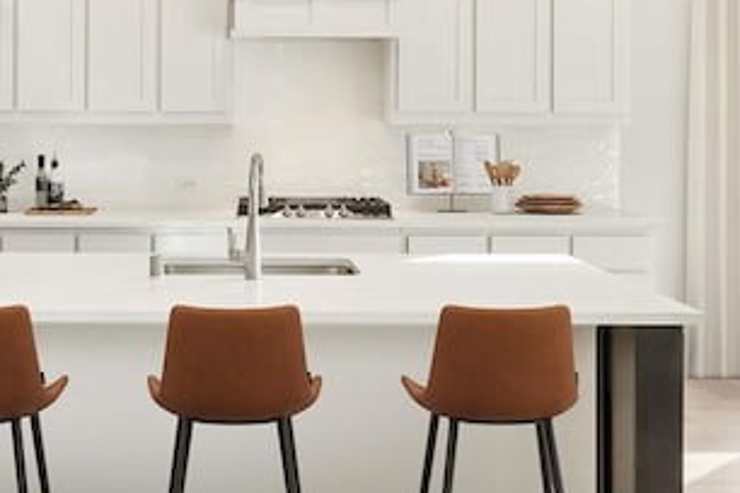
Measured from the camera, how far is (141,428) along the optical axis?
11.7 ft

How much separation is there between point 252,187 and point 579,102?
3104 millimetres

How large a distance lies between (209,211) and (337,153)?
2.48 feet

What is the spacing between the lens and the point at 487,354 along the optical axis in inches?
122

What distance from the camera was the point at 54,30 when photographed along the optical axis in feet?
20.3

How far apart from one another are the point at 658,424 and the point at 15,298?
1.72 m

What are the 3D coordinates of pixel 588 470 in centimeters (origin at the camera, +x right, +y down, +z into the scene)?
(61, 63, 370)

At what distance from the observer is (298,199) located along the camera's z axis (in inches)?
260

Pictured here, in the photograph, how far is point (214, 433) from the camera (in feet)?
11.8

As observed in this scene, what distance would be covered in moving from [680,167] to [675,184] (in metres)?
0.10

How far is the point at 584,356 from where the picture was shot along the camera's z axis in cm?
368

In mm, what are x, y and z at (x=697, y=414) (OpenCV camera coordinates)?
(1536, 789, 6205)

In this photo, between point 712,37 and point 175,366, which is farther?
point 712,37

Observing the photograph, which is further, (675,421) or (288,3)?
(288,3)

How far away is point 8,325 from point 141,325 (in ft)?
1.83

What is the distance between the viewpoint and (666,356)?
3408mm

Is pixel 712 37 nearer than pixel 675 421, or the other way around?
pixel 675 421

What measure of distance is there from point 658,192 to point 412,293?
12.8ft

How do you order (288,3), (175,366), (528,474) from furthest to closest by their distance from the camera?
1. (288,3)
2. (528,474)
3. (175,366)

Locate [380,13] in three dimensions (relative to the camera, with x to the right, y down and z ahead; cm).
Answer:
(5, -115, 622)

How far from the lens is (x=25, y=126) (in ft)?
21.5

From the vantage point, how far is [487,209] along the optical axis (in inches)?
268

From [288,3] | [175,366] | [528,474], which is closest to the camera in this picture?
[175,366]
